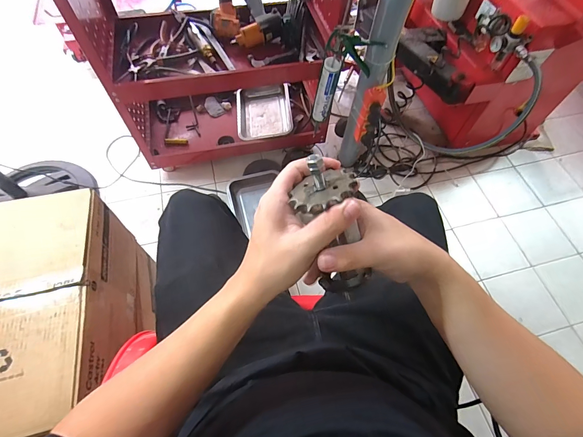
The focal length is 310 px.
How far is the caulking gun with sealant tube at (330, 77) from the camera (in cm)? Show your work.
Edges: (361, 38), (315, 127)
Real size ≈ 30.8 cm
Size in the image = sqrt((361 - 315)^2 + (127 - 38)^2) = 100 px
Depth = focal length * real size / size in the image = 310 * 30.8 / 100 = 95.5 cm
